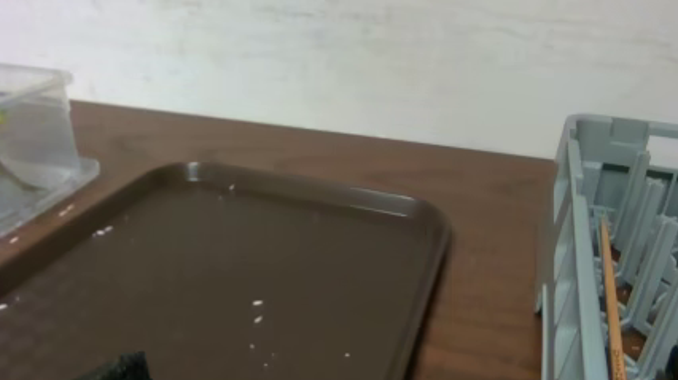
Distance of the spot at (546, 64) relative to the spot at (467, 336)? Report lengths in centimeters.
around 34.1 centimeters
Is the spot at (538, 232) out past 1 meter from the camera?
no
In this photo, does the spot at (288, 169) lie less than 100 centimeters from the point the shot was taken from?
yes
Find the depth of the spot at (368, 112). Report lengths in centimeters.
around 63.4 centimeters
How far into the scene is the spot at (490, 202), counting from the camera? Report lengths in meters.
around 0.498 meters
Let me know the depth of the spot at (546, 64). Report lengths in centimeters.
around 54.3 centimeters
